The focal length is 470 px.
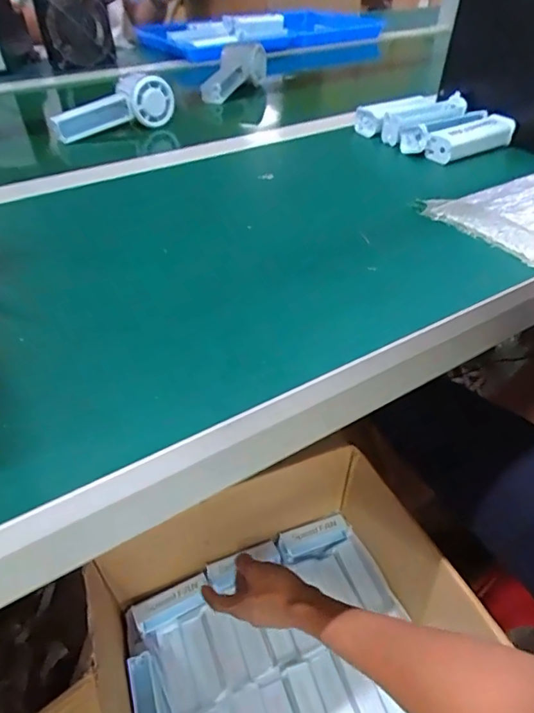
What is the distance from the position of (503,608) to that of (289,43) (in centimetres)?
105.5

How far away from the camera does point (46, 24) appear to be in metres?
0.801

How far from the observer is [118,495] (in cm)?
22.7

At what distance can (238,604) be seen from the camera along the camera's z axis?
0.517m

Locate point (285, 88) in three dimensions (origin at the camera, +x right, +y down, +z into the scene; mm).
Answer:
(39, -550, 963)

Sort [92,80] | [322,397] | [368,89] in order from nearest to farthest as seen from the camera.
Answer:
1. [322,397]
2. [92,80]
3. [368,89]

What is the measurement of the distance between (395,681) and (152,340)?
1.149 ft

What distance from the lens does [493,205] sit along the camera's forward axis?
41.7cm

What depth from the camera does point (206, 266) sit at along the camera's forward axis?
498 millimetres

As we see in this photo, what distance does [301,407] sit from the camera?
10.58 inches

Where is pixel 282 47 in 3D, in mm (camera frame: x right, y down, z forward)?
(32, -626, 951)

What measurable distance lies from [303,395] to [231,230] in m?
0.295

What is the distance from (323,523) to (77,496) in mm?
545

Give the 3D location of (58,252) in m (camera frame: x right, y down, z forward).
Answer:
(-0.195, -0.098, 0.439)

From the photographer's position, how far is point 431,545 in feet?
1.689

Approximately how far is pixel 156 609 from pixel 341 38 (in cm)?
116.3

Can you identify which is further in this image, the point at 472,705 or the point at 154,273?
the point at 154,273

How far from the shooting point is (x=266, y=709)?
54.9cm

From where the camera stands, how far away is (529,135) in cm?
53.1

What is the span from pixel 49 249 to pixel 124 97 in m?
0.276

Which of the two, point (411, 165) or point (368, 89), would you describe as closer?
point (411, 165)

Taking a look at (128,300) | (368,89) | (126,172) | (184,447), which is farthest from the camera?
(368,89)

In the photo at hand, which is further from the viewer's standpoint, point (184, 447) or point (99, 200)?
point (99, 200)
